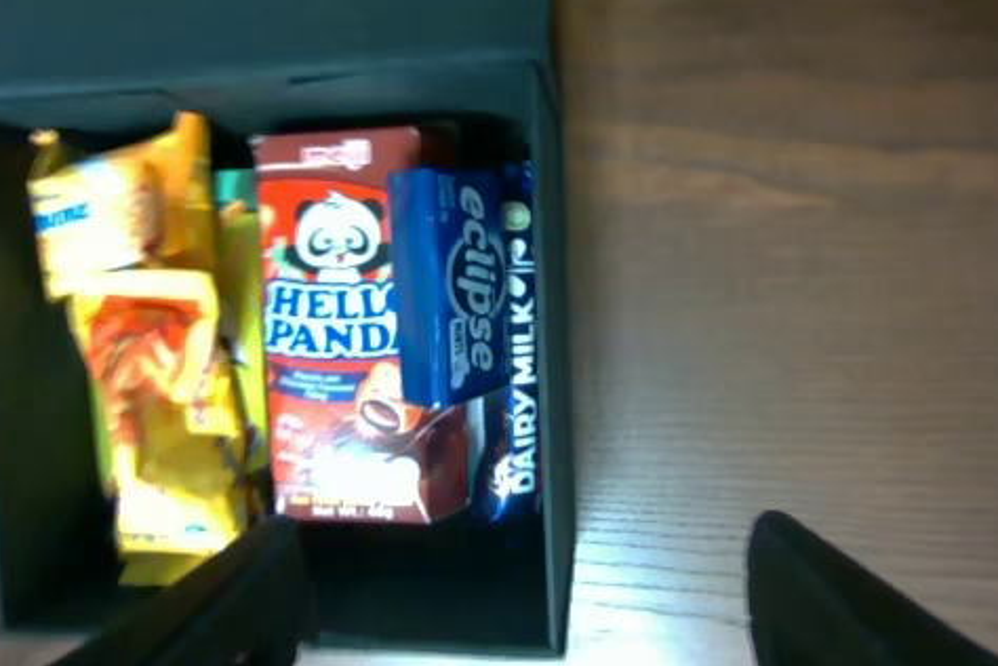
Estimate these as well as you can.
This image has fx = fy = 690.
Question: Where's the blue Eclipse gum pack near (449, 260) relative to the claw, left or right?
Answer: Left.

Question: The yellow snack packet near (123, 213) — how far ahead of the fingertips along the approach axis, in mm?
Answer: 151 mm or so.

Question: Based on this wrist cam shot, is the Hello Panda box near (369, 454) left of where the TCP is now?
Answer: yes

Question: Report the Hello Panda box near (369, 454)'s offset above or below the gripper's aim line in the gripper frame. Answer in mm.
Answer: You'd move 75 mm down.

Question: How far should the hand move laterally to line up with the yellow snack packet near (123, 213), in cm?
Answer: Roughly 13 cm to the left.

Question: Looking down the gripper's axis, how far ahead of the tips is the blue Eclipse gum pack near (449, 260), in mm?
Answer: It's 133 mm.

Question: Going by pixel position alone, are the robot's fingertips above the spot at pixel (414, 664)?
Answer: Yes.

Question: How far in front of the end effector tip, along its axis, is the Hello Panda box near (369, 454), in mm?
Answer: Around 130 mm forward.

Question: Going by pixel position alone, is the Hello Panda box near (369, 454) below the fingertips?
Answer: No.

